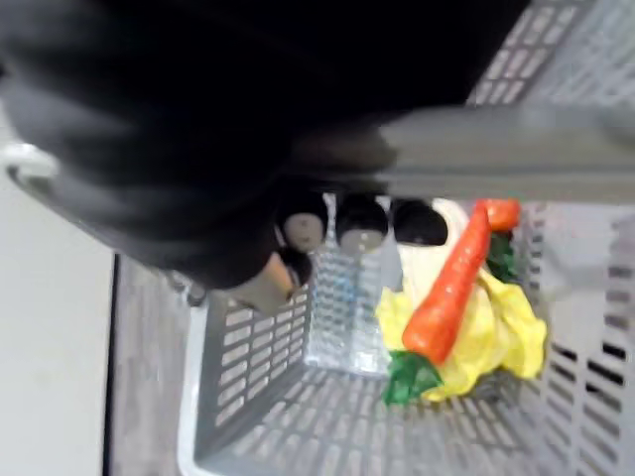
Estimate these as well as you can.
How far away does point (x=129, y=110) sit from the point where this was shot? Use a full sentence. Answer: Point (x=129, y=110) lies at roughly 4.4cm from the camera.
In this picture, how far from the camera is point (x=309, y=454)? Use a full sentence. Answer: The camera is separated from point (x=309, y=454) by 22.5cm.
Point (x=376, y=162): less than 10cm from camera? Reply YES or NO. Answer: YES
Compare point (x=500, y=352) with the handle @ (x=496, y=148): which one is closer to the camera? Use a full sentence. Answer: In this photo, of point (x=500, y=352) and the handle @ (x=496, y=148), the one closer to the camera is the handle @ (x=496, y=148).
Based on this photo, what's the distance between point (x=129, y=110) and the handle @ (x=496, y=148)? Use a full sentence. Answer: The segment joining point (x=129, y=110) and the handle @ (x=496, y=148) has a length of 6.2cm.
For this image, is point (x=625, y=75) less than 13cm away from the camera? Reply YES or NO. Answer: NO
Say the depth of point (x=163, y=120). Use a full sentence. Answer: The z-distance from the camera to point (x=163, y=120) is 4.6cm.
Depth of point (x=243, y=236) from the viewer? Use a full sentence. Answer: As far as I can tell, point (x=243, y=236) is 6.9cm from the camera.
